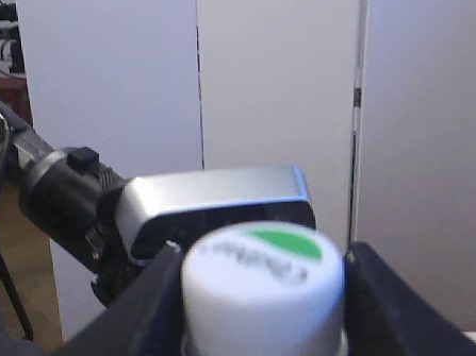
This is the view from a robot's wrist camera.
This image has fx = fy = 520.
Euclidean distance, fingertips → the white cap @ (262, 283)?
0.9in
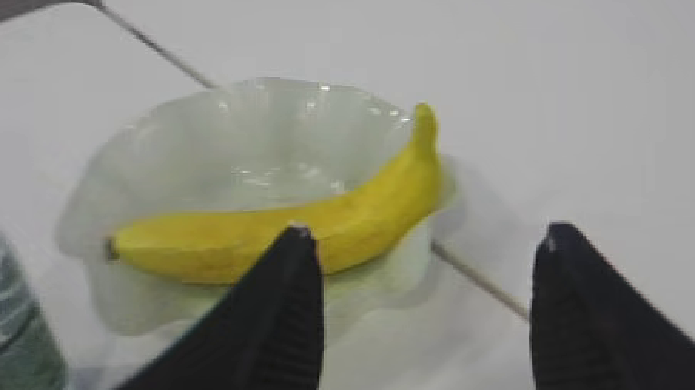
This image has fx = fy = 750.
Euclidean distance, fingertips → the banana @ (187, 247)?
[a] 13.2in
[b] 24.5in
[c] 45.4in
[a]
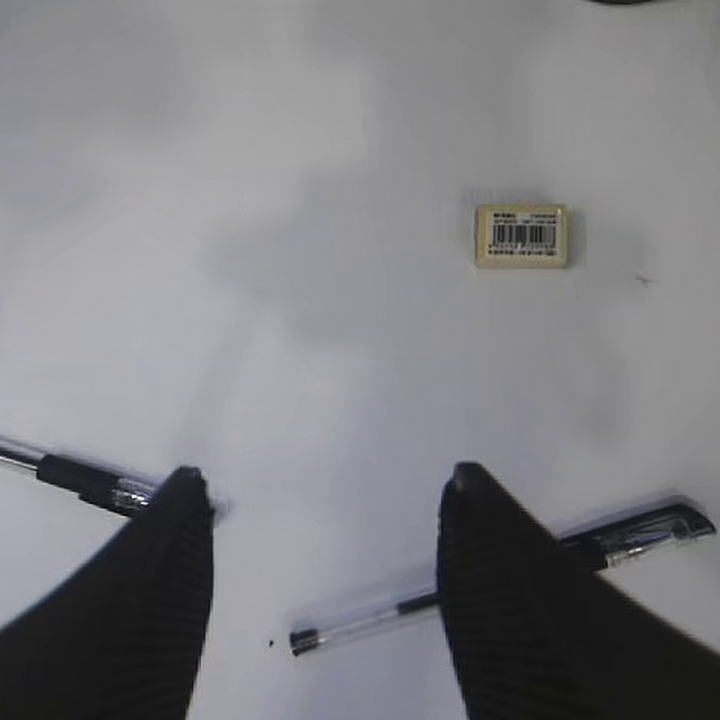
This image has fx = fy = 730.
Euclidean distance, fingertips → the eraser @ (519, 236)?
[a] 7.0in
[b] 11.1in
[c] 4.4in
[a]
